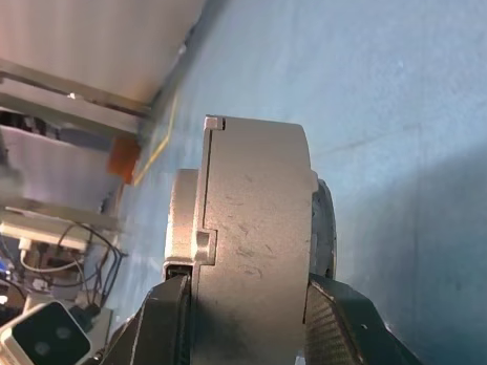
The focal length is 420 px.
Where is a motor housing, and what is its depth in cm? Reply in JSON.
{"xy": [248, 261], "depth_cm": 8.9}
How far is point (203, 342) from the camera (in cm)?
9.1
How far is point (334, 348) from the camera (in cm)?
7.4
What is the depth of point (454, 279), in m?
0.127
